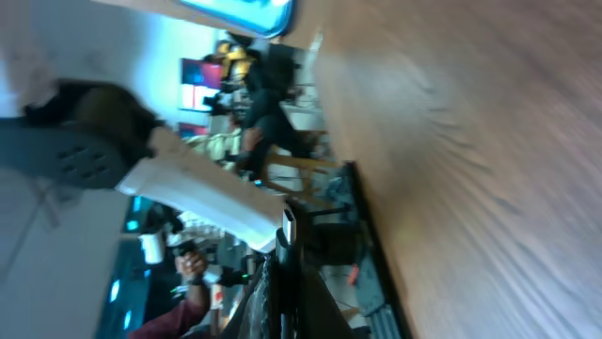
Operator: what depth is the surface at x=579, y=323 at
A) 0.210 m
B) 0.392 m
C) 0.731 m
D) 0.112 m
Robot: A
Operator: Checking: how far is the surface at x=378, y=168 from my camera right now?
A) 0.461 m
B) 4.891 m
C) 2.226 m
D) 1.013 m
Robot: A
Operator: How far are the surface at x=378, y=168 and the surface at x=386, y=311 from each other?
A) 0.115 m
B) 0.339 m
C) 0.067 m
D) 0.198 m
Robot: D
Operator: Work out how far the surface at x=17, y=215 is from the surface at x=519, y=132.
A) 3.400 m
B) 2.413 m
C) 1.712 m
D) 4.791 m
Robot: D
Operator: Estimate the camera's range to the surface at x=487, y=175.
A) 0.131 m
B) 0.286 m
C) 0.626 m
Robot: B
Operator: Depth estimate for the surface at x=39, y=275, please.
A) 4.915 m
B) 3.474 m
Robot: B
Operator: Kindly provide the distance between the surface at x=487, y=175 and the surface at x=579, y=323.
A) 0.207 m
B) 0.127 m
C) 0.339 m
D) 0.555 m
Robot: B
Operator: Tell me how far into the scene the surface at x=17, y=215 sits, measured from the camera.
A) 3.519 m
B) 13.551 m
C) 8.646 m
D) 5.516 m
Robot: A
